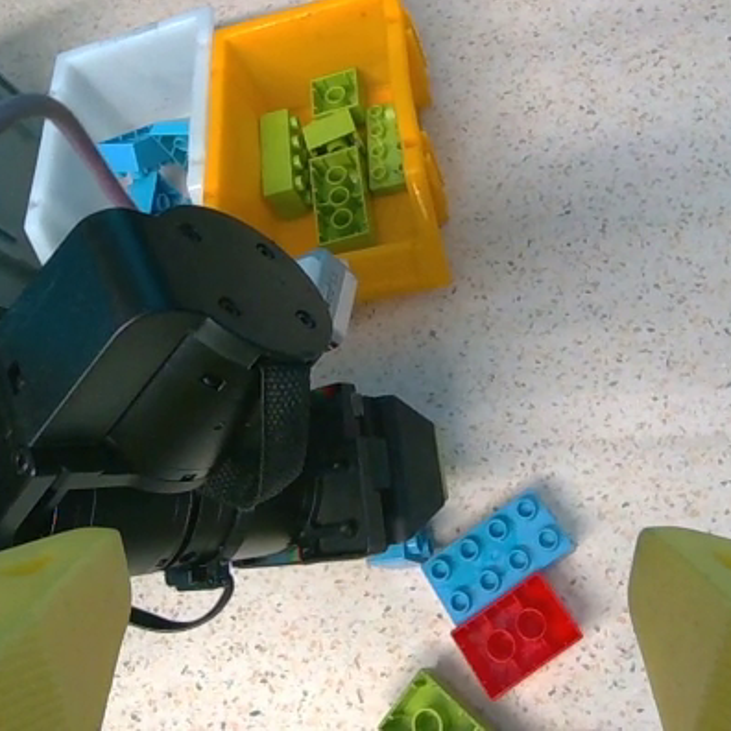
[request] Because of the blue brick at <521, 538>, which side of the frame is the safe lane, right or left? Return JSON.
[reply] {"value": "left"}
[request] A caption banner slides in from one edge of the photo. From which edge, top or bottom, must it come to cover the blue brick at <521, 538> before the lime green lego at <283, 150>? Return JSON.
[reply] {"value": "bottom"}
[request] If a person looks straight into the lens, is the blue brick at <521, 538> on their right side relative to the lime green lego at <283, 150>? Return JSON.
[reply] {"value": "no"}
[request] After rotating the image 180 degrees, would the blue brick at <521, 538> be shown higher than the lime green lego at <283, 150>? Return JSON.
[reply] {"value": "yes"}
